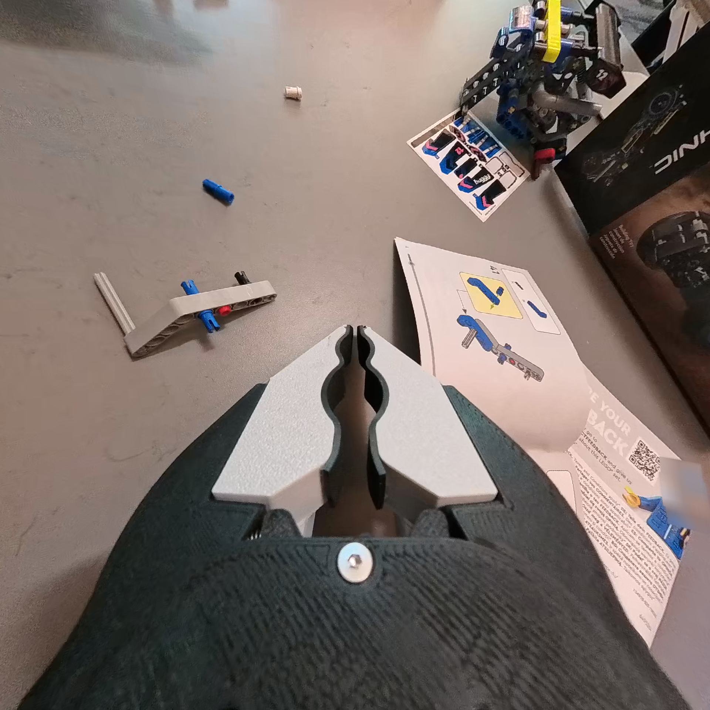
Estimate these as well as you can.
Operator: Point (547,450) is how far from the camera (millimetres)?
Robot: approx. 168mm
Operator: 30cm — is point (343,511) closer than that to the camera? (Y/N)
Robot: Y
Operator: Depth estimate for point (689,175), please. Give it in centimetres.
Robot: approx. 18.7cm
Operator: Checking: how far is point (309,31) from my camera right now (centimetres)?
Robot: approx. 20.9cm
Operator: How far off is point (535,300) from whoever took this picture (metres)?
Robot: approx. 0.192m
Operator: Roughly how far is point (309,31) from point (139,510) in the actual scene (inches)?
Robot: approx. 11.8in
